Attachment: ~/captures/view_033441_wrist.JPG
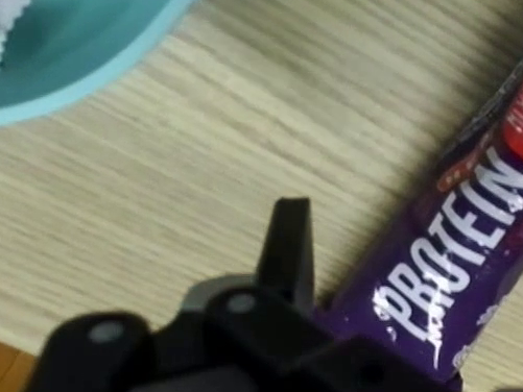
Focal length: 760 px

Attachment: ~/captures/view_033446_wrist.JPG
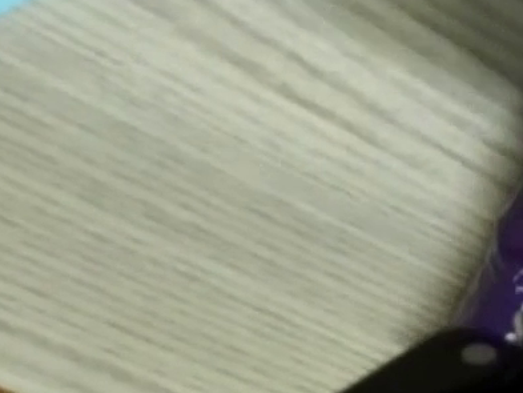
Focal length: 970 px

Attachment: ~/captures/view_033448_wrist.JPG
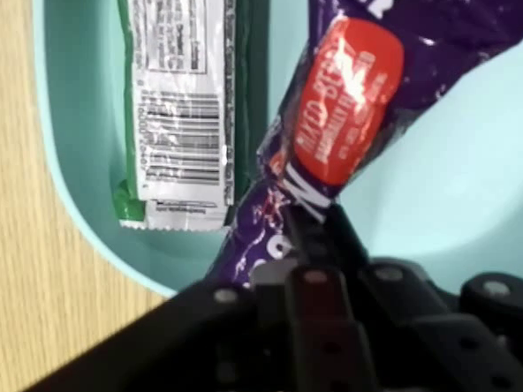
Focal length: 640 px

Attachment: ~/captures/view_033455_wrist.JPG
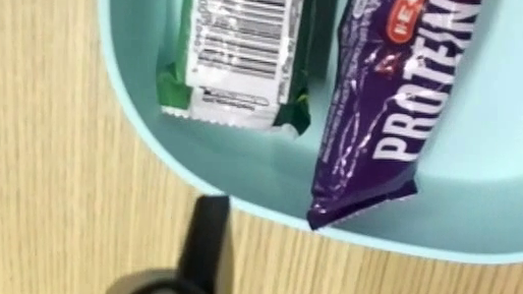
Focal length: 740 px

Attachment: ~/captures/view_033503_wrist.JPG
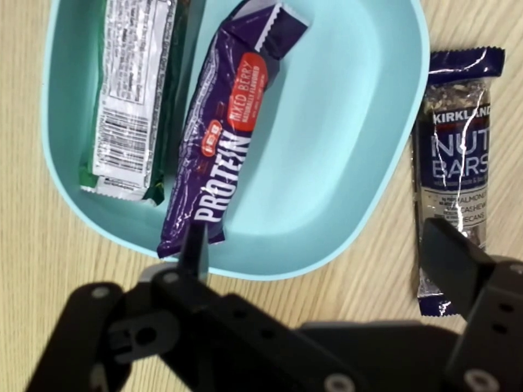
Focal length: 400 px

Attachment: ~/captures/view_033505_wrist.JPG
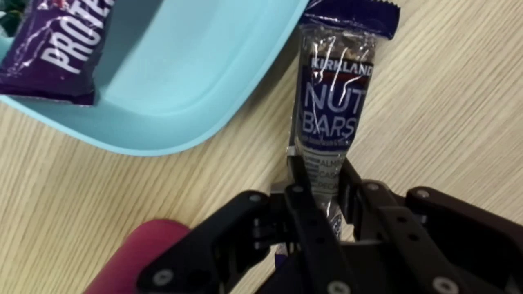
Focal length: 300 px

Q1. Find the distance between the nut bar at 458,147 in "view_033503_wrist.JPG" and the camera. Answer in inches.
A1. 8.6 inches

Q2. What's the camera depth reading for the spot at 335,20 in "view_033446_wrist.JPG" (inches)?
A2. 7.1 inches

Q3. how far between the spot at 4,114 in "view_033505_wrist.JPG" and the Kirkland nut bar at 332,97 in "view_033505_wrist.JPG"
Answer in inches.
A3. 8.0 inches

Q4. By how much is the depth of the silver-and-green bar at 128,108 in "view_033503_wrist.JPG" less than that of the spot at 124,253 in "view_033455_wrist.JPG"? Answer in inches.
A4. 4.1 inches

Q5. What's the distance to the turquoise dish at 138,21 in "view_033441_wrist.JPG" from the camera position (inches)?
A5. 6.2 inches

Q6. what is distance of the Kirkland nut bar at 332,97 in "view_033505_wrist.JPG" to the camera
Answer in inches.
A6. 5.4 inches

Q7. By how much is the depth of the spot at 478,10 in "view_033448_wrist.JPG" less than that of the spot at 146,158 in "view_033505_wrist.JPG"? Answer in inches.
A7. 3.2 inches

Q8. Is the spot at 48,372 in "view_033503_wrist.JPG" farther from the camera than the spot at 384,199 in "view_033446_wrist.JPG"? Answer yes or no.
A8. no

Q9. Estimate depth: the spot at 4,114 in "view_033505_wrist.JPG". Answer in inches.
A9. 7.4 inches

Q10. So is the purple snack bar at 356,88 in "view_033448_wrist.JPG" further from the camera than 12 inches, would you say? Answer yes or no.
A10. no

